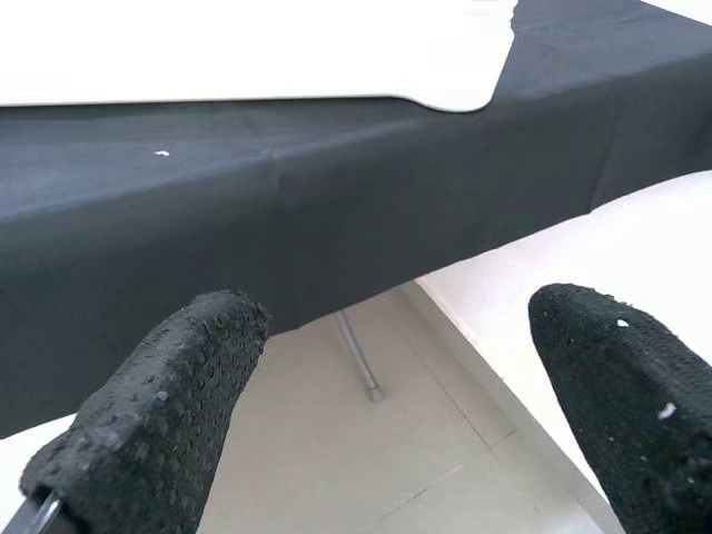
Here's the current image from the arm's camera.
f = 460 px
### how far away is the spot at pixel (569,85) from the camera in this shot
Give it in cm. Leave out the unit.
28.2

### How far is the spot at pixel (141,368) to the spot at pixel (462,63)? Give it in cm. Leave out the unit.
22.8

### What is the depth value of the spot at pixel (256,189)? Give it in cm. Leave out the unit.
21.3

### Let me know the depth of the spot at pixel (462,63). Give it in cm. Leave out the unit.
23.7

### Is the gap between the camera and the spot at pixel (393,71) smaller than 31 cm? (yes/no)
Yes.

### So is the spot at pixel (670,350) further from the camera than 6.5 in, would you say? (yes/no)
No.

